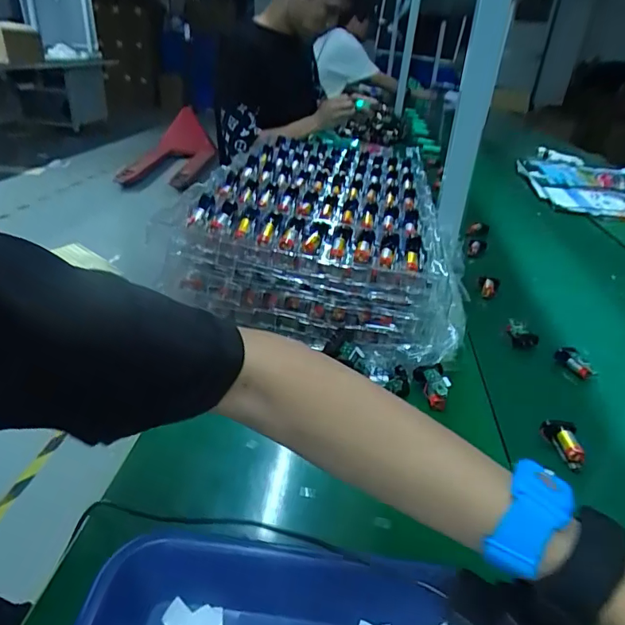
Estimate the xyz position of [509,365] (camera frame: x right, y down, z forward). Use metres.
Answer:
(0.282, 0.076, 0.669)

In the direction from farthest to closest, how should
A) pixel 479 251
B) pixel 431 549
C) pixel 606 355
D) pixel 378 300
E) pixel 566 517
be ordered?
pixel 479 251, pixel 606 355, pixel 378 300, pixel 431 549, pixel 566 517

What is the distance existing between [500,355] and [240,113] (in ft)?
3.431

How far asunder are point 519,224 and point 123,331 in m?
1.191

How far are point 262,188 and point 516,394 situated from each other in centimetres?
45.7

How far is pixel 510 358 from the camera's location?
0.674 metres

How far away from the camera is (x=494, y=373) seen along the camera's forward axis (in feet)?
2.225

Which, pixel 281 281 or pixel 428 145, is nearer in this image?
pixel 281 281

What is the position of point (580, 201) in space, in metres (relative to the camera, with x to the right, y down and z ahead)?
(0.748, -0.310, 1.305)

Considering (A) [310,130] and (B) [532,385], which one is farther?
(A) [310,130]

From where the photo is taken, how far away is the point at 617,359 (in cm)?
75.5

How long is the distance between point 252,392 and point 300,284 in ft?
0.782

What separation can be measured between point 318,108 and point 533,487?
151.5cm

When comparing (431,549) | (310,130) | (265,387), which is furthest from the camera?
(310,130)

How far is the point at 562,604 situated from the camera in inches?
8.89

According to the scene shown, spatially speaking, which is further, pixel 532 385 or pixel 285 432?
pixel 532 385

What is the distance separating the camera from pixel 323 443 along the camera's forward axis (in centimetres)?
26.9

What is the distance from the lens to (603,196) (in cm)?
133.5

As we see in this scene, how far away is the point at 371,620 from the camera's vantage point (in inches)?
11.79

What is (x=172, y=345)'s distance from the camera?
0.841 feet

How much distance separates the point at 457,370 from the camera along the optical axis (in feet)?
1.811

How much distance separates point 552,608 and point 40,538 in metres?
0.572

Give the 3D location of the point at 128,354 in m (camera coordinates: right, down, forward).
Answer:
(-0.096, 0.022, 0.242)
